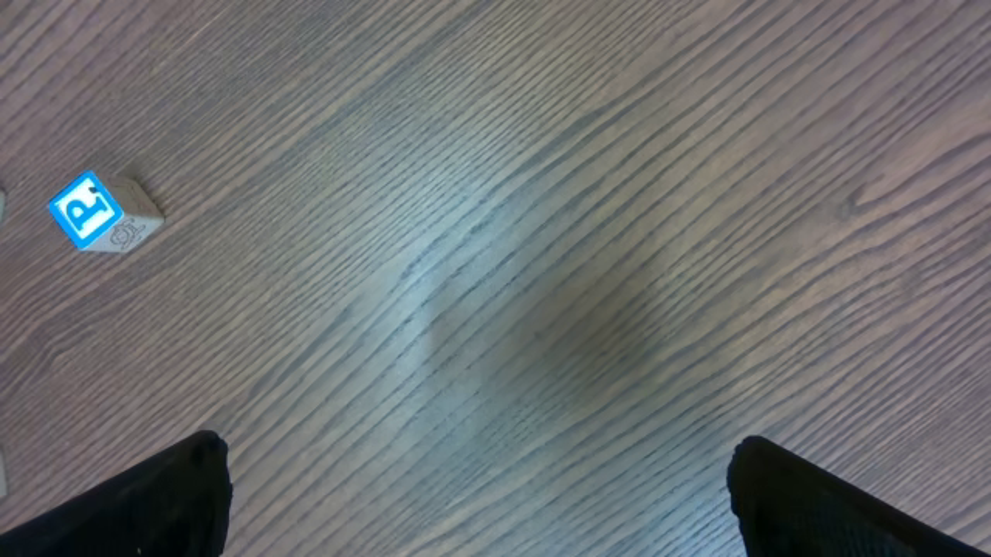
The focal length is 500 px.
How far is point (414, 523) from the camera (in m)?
0.27
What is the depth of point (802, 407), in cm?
26.0
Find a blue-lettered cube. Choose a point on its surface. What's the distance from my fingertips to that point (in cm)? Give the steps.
Where the fingertips would meet: at (490, 460), depth ≈ 9.5 cm
Blue-lettered cube: at (104, 211), depth ≈ 24.9 cm
Forward = object depth − fingertip depth = 24.9 − 9.5 = 15.4 cm
Right of the fingertips ≈ -19.3 cm
Down from the fingertips ≈ -6.8 cm
Distance = √(forward² + right² + down²) = √(15.4² + (-19.3)² + (-6.8)²) = 25.6 cm
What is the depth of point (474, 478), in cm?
27.1
